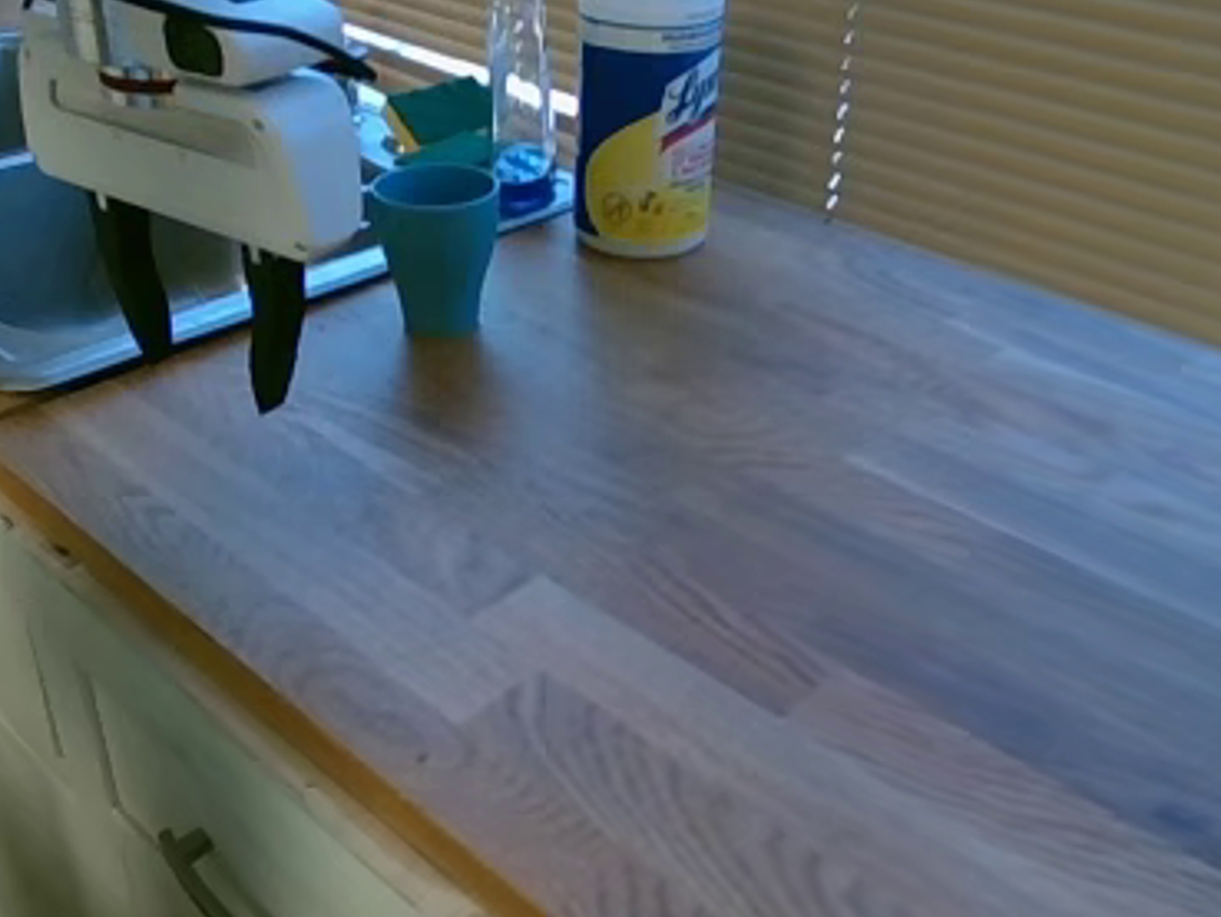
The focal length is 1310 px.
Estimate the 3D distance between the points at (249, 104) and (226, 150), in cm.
4.3
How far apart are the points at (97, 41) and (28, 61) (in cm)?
9.8
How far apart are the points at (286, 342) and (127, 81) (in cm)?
14.0
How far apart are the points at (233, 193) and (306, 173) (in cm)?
4.8
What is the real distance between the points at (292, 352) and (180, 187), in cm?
9.6
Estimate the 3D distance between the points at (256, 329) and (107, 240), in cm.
10.7
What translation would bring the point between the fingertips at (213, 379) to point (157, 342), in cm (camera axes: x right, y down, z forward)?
-3.3, -2.0, 1.3
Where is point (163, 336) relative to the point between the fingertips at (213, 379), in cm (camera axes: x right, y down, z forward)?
-3.0, -2.4, 1.5
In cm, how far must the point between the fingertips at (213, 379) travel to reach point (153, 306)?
5.0
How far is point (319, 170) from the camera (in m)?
0.555
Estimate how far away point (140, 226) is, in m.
0.660
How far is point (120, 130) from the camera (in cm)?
60.8
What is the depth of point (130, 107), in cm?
60.0
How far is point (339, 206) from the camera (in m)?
0.569
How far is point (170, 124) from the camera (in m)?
0.588
